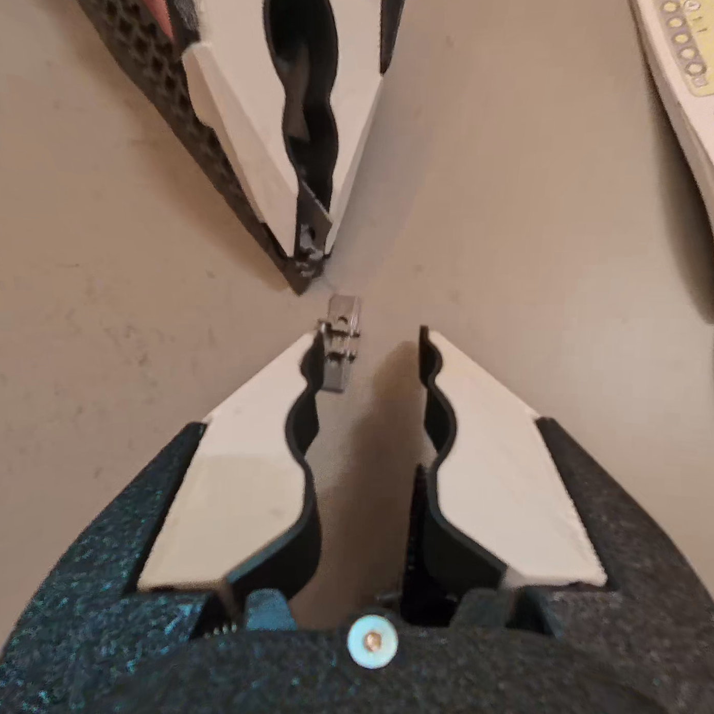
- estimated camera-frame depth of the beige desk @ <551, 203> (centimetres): 17
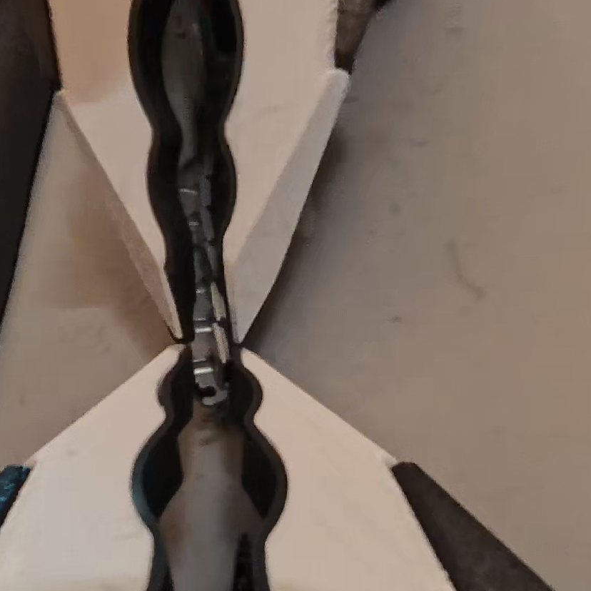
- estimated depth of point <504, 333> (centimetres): 15
